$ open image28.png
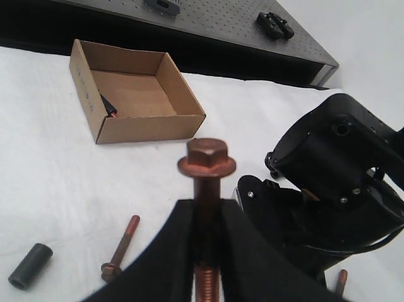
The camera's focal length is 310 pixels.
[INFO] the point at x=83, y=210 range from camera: 0.33 m
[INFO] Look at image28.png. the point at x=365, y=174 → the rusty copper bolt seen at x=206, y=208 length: 0.17 m
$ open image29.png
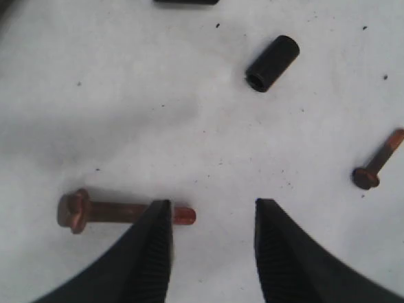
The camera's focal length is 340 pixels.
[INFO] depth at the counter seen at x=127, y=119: 0.18 m
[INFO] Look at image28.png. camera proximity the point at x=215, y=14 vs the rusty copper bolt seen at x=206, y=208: The rusty copper bolt seen at x=206, y=208
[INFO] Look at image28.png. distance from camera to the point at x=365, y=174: 0.23 m
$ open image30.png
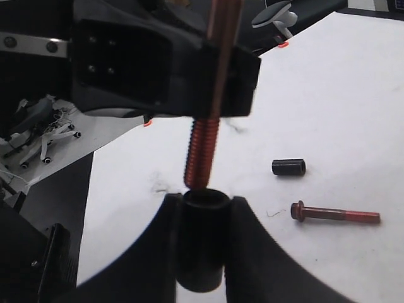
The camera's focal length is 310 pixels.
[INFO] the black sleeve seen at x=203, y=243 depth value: 0.11 m
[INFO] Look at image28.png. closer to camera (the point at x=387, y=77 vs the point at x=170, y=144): The point at x=170, y=144
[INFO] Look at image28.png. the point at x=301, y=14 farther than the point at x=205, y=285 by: 0.89 m
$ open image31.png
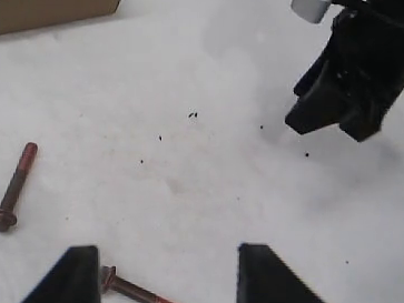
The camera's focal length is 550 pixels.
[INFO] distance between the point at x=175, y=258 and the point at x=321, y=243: 0.14 m
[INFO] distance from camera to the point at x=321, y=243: 0.49 m
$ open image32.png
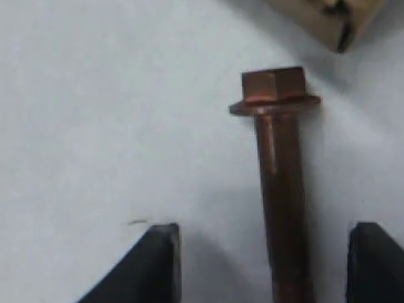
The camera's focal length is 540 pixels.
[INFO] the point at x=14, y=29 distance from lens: 0.14 m
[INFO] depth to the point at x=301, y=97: 0.12 m
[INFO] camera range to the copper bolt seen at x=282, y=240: 0.12 m
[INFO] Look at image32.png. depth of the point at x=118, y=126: 0.14 m
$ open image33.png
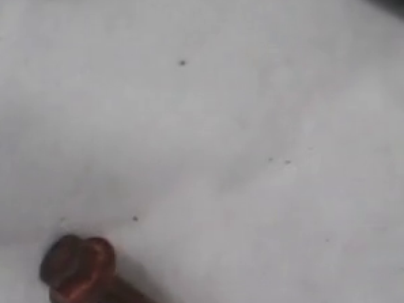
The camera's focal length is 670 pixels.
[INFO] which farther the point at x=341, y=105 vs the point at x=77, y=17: The point at x=341, y=105
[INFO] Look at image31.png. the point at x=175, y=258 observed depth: 0.42 m
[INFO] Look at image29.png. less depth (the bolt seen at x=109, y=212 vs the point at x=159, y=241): The point at x=159, y=241
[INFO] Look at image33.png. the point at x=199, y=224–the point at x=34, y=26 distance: 0.07 m
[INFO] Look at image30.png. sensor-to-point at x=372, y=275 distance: 0.23 m
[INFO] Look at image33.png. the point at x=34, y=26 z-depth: 0.15 m
